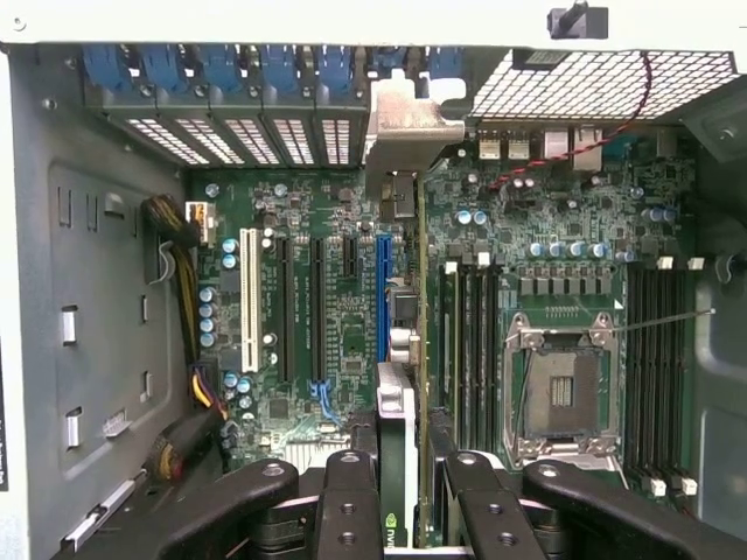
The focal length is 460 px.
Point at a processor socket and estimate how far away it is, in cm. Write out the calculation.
Location: (560, 391)
Edge pixels: (503, 390), (618, 390)
Size in the image = 618 − 503 = 115 px
True size ≈ 7.8 cm
Depth = focal length × true size / size in the image = 460 × 7.8 / 115 = 31.2 cm
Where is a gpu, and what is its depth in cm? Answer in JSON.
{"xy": [397, 410], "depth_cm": 13.6}
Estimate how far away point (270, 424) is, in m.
0.288
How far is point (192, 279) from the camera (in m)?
0.270
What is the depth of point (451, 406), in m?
0.292
